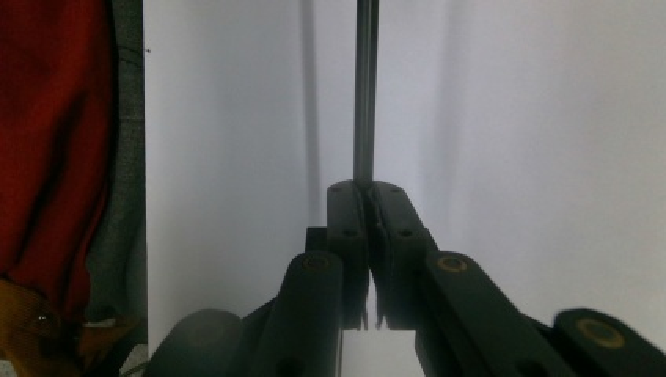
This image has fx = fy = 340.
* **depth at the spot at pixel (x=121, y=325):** 32.4 cm.
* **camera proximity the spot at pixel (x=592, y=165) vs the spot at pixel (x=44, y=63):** The spot at pixel (x=592, y=165).
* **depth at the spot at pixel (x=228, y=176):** 16.9 cm.
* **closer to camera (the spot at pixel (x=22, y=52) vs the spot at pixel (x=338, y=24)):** The spot at pixel (x=338, y=24).
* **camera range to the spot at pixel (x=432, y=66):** 16.3 cm.
